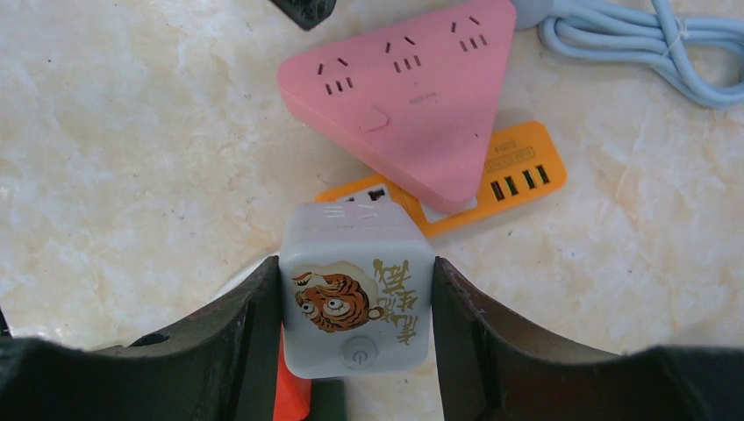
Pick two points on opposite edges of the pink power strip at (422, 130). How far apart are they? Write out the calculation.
Physical span ≈ 11.6 cm
Endpoints: (390, 26), (448, 212)
Span in pixels = √((448 − 390)² + (212 − 26)²) = 195 px
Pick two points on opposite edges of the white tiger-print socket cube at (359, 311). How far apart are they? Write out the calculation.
Physical span ≈ 7.1 cm
Endpoints: (353, 202), (363, 372)
Span in pixels = √((363 − 353)² + (372 − 202)²) = 170 px
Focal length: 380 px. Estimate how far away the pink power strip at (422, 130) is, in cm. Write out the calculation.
Depth = focal length × physical span ÷ span in pixels = 380 × 11.6 ÷ 195 = 22.6 cm
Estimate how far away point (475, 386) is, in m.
0.085
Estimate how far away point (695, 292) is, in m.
0.317
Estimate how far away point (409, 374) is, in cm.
29.8
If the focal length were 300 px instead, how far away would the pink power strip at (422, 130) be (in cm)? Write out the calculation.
Depth = focal length × physical span ÷ span in pixels = 300 × 11.6 ÷ 195 = 17.8 cm
